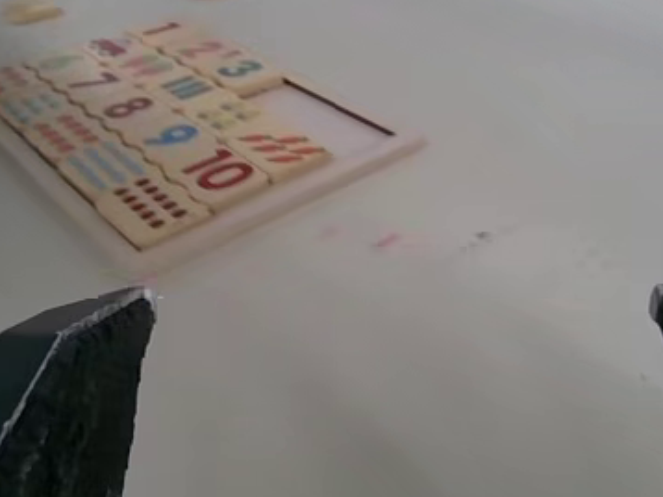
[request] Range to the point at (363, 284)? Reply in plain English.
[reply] The depth of the point at (363, 284) is 8.6 inches.
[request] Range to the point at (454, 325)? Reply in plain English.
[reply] The depth of the point at (454, 325) is 7.9 inches.
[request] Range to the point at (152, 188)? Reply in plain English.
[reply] The depth of the point at (152, 188) is 10.2 inches.
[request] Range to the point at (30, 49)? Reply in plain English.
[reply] The depth of the point at (30, 49) is 15.3 inches.
